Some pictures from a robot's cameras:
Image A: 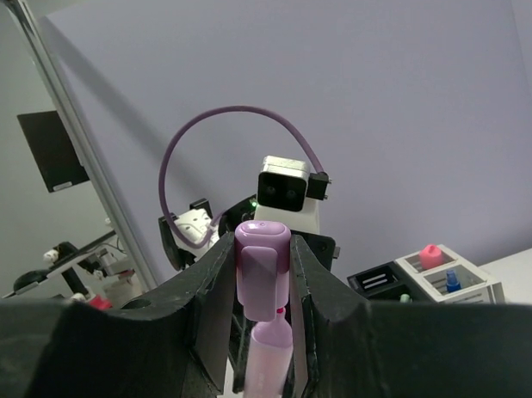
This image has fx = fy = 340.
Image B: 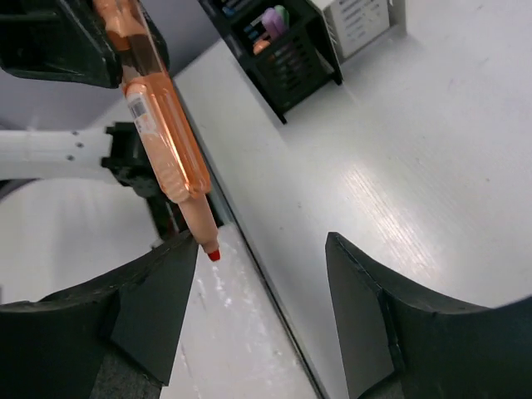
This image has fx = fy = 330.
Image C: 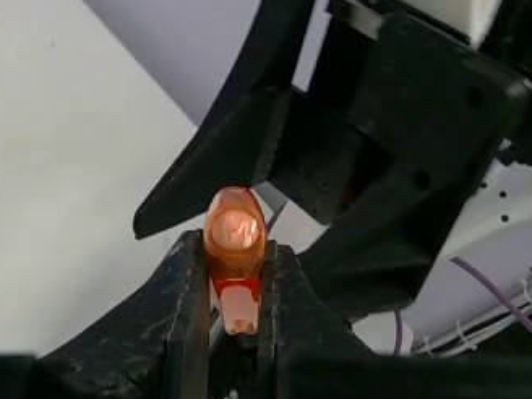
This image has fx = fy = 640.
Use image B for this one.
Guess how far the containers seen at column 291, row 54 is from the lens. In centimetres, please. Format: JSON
{"estimate_cm": 41.5}
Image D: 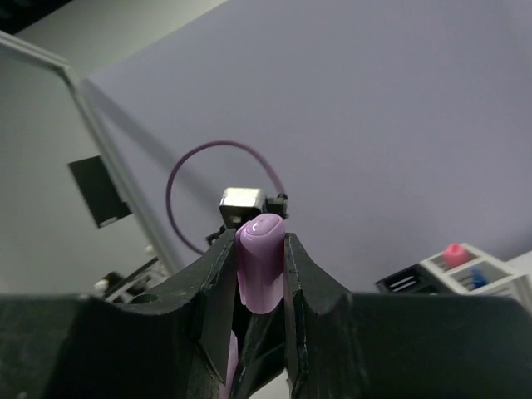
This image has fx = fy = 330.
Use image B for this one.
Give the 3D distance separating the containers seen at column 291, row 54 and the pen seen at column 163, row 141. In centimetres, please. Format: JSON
{"estimate_cm": 33.8}
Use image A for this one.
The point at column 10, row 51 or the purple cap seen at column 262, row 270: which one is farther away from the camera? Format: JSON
{"estimate": "point at column 10, row 51"}
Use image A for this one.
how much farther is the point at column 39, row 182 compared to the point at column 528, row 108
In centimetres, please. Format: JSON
{"estimate_cm": 144.3}
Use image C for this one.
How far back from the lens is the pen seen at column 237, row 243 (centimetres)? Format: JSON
{"estimate_cm": 12.4}
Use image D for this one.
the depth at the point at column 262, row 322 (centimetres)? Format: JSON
{"estimate_cm": 27.0}
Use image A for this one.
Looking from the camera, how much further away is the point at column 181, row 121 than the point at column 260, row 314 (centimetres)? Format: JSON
{"estimate_cm": 63.0}
